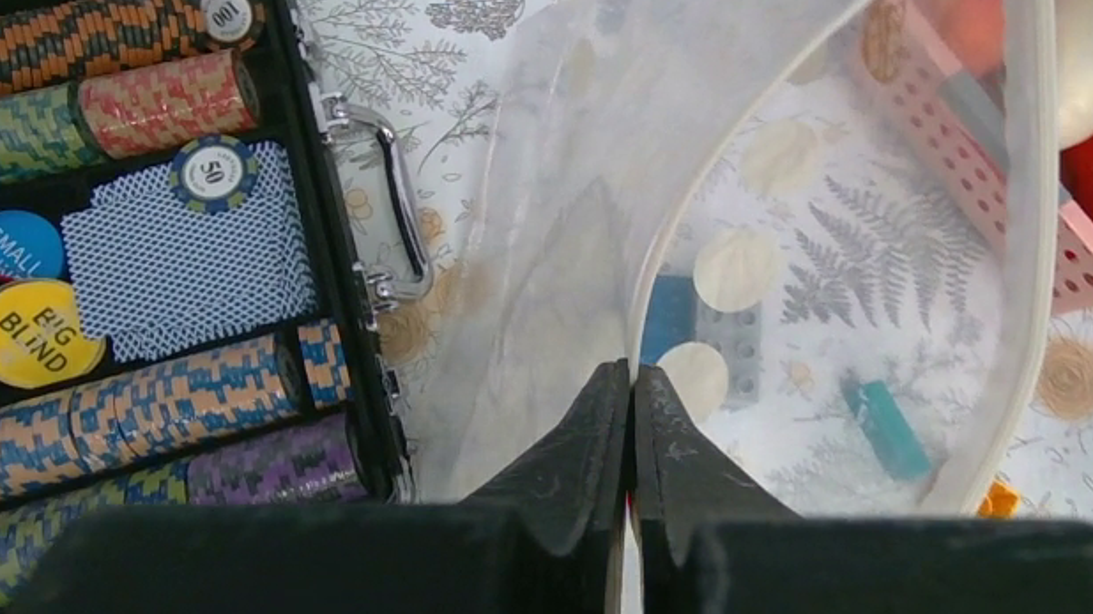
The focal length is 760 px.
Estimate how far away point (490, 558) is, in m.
0.035
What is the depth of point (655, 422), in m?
0.110
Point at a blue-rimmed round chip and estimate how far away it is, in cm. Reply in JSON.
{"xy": [214, 167], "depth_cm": 36.2}
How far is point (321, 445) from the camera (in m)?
0.325
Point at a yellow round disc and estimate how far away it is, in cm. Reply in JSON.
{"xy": [30, 349], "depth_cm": 34.2}
